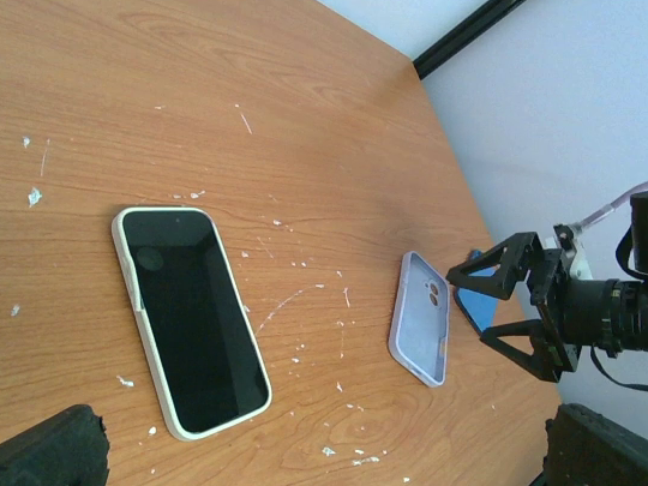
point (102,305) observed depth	27 cm
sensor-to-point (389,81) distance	77 cm
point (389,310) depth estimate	48 cm
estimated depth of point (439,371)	48 cm
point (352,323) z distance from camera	43 cm
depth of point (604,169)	72 cm
